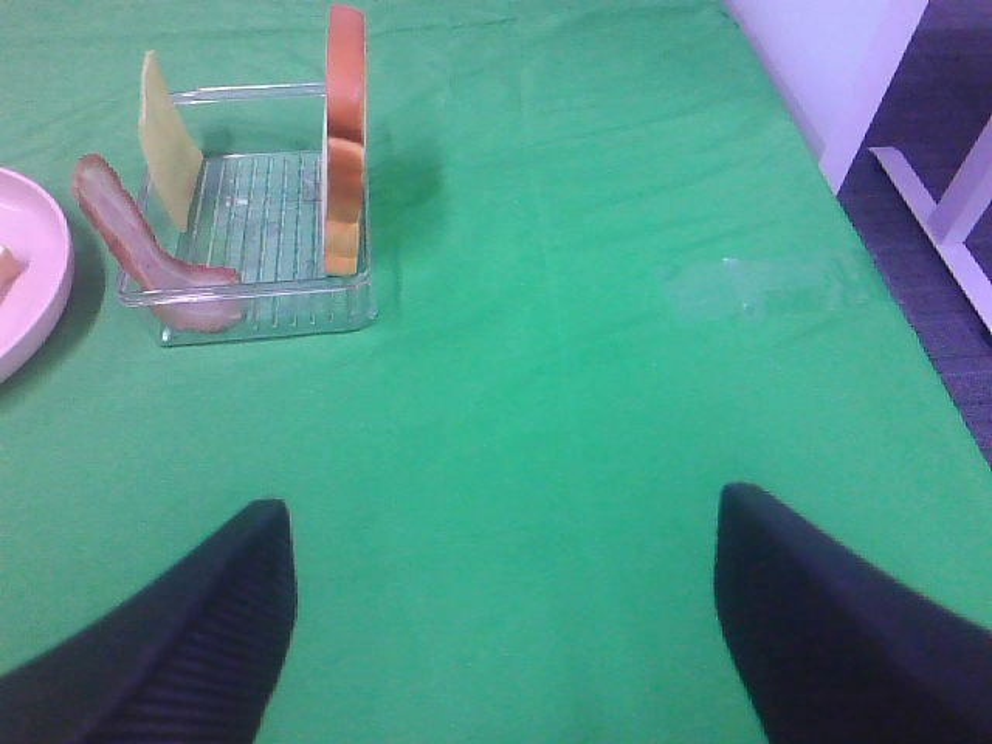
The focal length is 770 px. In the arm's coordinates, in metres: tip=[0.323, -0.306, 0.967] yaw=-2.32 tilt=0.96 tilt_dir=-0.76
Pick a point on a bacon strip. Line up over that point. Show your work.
Bacon strip: at (101, 194)
Going straight down, the gripper lands: below the image
Gap right in the image ≈ -0.194 m
Gap up in the image ≈ 0.248 m
Image right, in the arm's axes = (cos(yaw), sin(yaw)) = (cos(-2.32), sin(-2.32)) = (-0.681, -0.732)
Image up, in the arm's axes = (-sin(yaw), cos(yaw)) = (0.732, -0.681)
Move = gap right × image right + gap up × image up = -0.194 × (-0.681, -0.732) + 0.248 × (0.732, -0.681) = (0.314, -0.027) m
Goal = tip + move = (0.323, -0.306) + (0.314, -0.027) = (0.637, -0.333) m
Distance to move = √(0.314² + (-0.027)²) = 0.315 m
Lined up before moving (within 0.02 m)? 0.315 ≥ 0.02, so no
